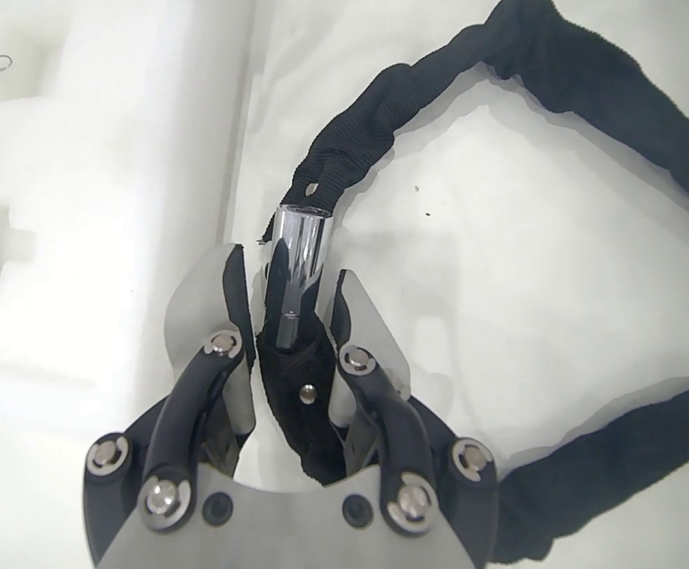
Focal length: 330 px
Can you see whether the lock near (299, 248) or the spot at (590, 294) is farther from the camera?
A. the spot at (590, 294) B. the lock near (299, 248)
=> A
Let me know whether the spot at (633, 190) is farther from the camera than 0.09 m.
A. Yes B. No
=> A
